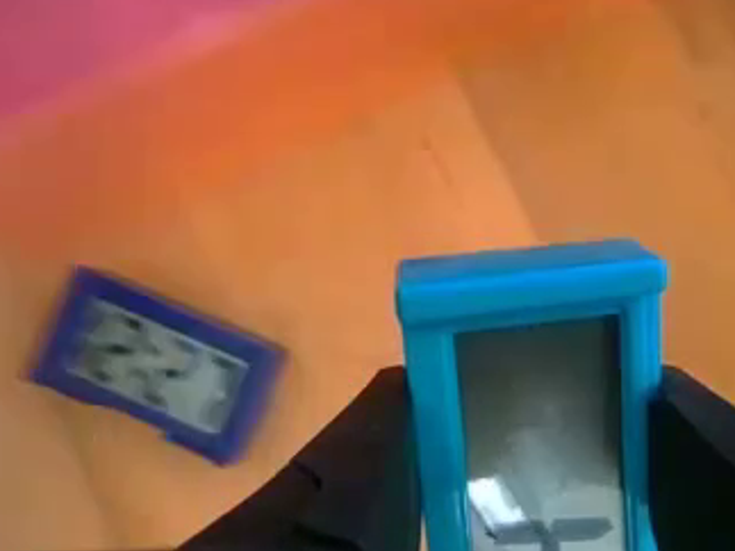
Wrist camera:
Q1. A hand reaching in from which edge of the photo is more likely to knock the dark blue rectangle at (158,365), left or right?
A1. left

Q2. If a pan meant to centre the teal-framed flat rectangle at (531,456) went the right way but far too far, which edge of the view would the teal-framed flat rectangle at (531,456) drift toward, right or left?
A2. left

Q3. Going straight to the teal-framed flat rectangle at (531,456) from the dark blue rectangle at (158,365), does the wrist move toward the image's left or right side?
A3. right

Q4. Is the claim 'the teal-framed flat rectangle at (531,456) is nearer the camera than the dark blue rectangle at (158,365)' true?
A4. yes

